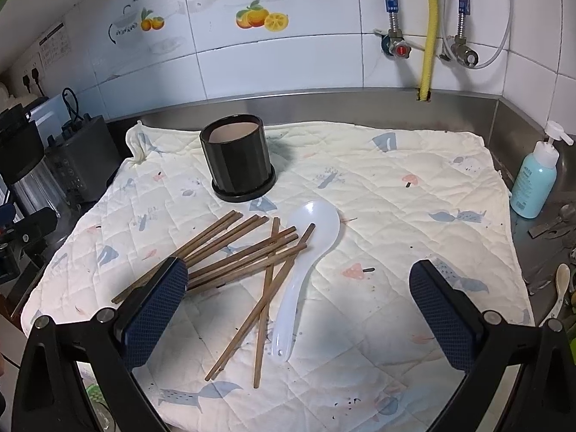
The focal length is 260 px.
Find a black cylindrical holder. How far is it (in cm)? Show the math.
Position in the image: (238, 162)
Endpoints: (207, 166), (268, 150)
Apparent size = sqrt((268 - 207)**2 + (166 - 150)**2) = 63 px
Physical size ~ 9.9 cm
Distance = focal length * physical size / apparent size = 260 * 9.9 / 63 = 40.9 cm
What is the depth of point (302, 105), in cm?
49.4
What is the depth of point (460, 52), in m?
0.352
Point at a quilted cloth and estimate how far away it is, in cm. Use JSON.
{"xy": [403, 194], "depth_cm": 38.9}
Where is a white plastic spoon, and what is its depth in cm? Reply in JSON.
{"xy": [302, 258], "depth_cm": 31.7}
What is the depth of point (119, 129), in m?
0.562
